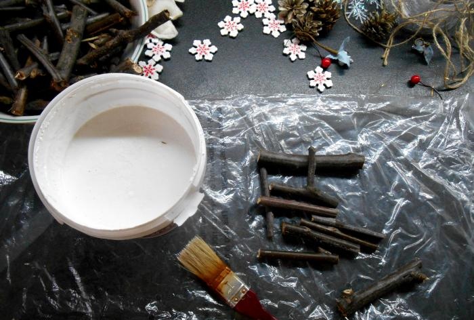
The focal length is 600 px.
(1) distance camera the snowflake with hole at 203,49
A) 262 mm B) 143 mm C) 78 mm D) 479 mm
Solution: D) 479 mm
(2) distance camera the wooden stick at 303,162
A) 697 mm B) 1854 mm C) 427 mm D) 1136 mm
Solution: C) 427 mm
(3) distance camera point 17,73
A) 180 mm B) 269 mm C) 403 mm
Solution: C) 403 mm
